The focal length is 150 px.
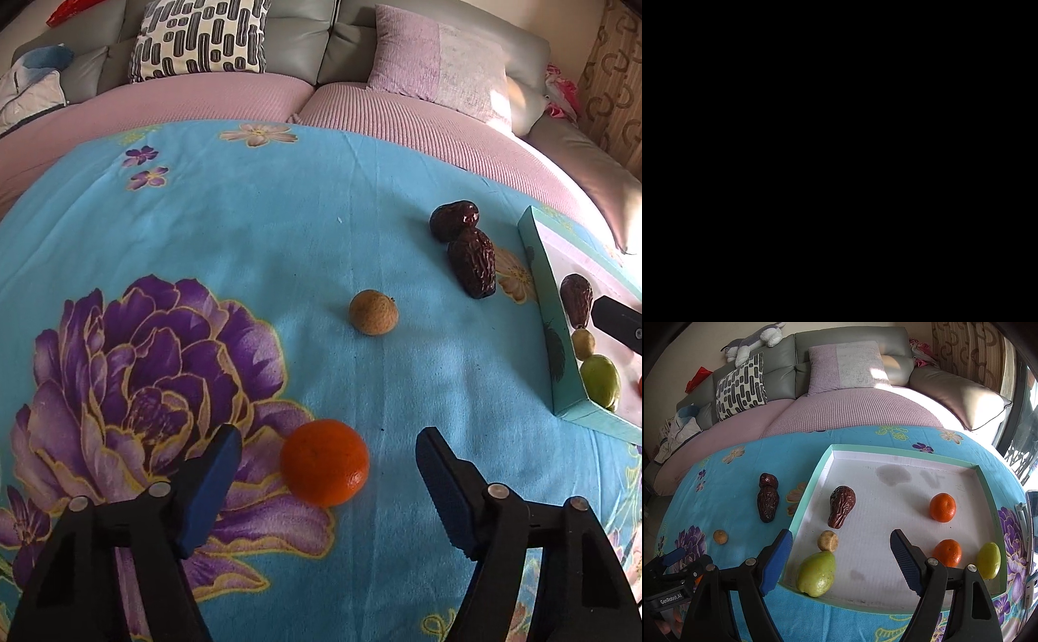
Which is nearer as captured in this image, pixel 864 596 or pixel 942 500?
pixel 864 596

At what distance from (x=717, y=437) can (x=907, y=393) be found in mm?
873

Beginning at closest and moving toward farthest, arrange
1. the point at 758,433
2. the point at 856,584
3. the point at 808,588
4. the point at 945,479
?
the point at 808,588
the point at 856,584
the point at 945,479
the point at 758,433

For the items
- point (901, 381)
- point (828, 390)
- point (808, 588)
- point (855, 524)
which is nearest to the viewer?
point (808, 588)

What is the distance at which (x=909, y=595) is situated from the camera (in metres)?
0.13

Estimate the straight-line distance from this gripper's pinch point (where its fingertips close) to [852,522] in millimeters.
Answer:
65

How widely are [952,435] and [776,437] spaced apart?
1.572ft

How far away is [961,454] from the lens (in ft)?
0.84

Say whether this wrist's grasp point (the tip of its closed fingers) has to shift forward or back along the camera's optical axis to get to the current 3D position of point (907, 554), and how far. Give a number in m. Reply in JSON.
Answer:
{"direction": "back", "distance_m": 0.050}

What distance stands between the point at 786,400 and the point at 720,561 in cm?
89.9

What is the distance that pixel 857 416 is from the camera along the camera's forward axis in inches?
15.77

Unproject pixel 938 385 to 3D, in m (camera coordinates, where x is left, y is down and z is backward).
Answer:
(-0.458, -0.493, -0.461)

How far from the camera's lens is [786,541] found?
98 mm

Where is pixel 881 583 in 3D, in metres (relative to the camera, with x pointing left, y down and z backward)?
(-0.045, 0.101, -0.141)

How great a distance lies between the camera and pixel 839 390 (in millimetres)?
566

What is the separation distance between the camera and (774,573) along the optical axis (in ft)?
0.24

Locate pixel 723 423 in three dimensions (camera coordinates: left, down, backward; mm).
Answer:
(692, -400, -622)

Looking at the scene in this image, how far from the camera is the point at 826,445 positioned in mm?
309

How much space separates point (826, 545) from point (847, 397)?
20.94 inches

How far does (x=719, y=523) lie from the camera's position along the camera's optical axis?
21.2 cm

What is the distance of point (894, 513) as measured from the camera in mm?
192

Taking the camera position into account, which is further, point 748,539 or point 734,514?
point 734,514

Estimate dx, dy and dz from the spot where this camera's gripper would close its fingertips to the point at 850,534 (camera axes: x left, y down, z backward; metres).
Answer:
(-0.011, 0.017, -0.053)

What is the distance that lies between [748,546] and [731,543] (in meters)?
0.04

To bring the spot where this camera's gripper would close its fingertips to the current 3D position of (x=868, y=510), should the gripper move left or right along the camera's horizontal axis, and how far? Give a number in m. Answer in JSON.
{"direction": "right", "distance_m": 0.038}

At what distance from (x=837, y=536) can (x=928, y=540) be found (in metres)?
0.12

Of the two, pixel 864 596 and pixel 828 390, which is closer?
pixel 864 596
